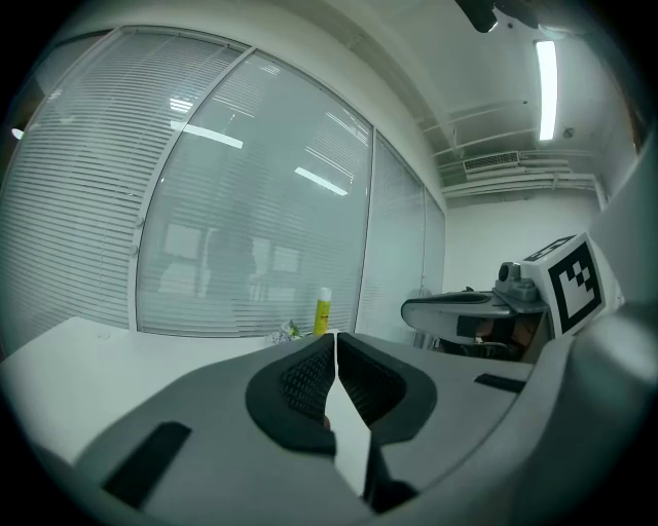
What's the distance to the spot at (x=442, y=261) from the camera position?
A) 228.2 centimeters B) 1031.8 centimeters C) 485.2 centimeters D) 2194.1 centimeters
A) 228.2 centimeters
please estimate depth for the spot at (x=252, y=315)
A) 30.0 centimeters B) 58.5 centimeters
B) 58.5 centimeters
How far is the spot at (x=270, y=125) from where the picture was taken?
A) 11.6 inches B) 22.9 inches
B) 22.9 inches
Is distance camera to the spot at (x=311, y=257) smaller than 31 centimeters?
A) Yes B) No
B) No
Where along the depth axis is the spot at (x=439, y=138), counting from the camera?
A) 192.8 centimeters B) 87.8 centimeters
A) 192.8 centimeters
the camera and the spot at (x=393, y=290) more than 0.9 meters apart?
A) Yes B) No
A) Yes
